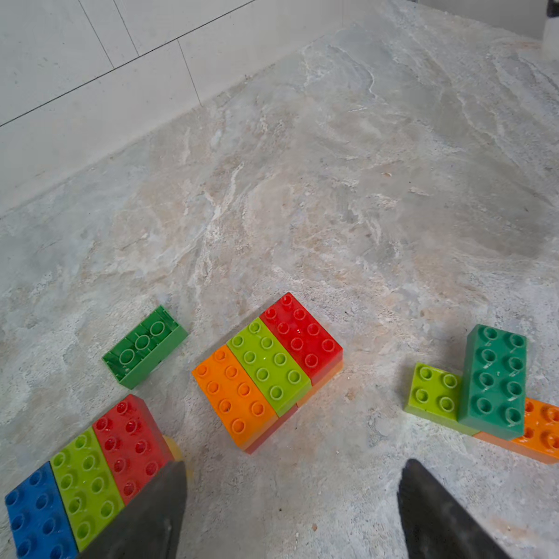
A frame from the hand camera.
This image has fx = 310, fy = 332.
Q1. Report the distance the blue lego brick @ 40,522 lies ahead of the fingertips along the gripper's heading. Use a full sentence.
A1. The forward distance from the fingertips along the tool axis to the blue lego brick @ 40,522 is 4.9 cm.

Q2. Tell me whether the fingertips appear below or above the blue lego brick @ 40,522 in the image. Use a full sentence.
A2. In the image, the fingertips are above the blue lego brick @ 40,522.

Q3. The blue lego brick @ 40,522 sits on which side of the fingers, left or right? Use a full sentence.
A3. The lateral correction needed for the blue lego brick @ 40,522 is to the left.

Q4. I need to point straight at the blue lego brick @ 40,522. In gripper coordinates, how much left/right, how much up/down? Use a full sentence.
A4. To center the blue lego brick @ 40,522 on the tool axis, the gripper moves 15.6 cm left and 11.7 cm down.

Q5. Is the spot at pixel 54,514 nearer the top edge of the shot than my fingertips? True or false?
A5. False.

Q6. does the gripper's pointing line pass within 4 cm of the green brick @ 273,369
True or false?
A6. False

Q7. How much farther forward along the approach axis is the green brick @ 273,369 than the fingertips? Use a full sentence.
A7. For the fingertips to be even with the green brick @ 273,369, the arm must advance 11.1 cm.

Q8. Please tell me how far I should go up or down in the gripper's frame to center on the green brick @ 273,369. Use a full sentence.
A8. The gripper's vertical error to the green brick @ 273,369, expressed in its own frame, is 5.7 cm down.

